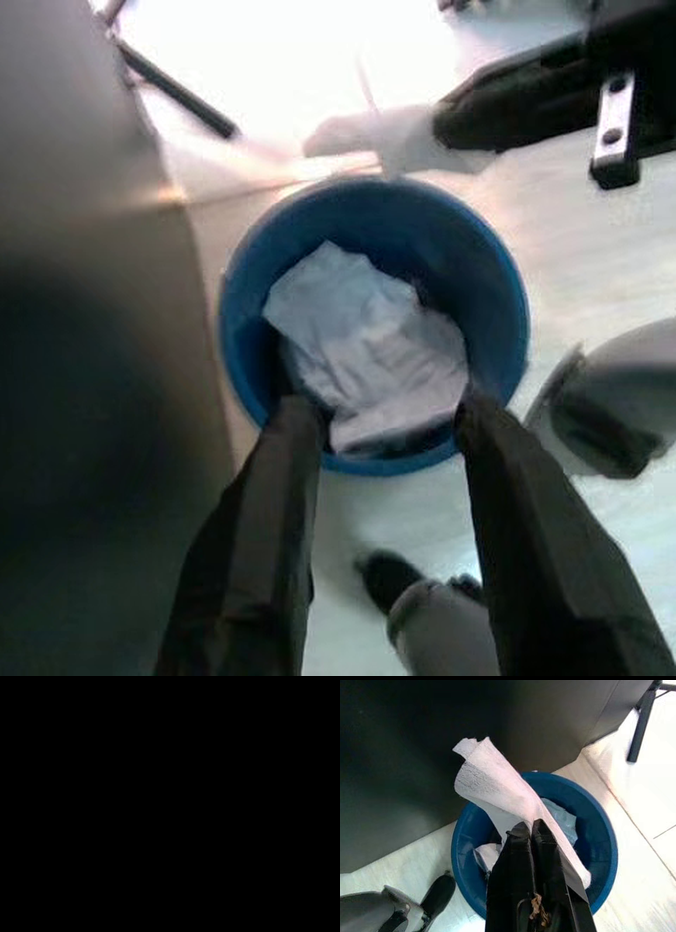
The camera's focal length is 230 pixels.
Ranking the round blue plastic bin near x=594, y=832 and the creased white paper sheet near x=494, y=787 by depth, the farther comes out as the round blue plastic bin.
The image puts the spot at pixel x=670, y=869 at a depth of 0.618 m.
The camera depth at the spot at pixel x=464, y=875 is 0.390 m.
Subtracting the depth of the spot at pixel x=449, y=885 from that of the spot at pixel x=595, y=755 gives 0.106 m.
From the lens, the spot at pixel x=667, y=755 is about 0.694 m away.
Measured from the camera, the spot at pixel x=518, y=838 is 0.084 m away.
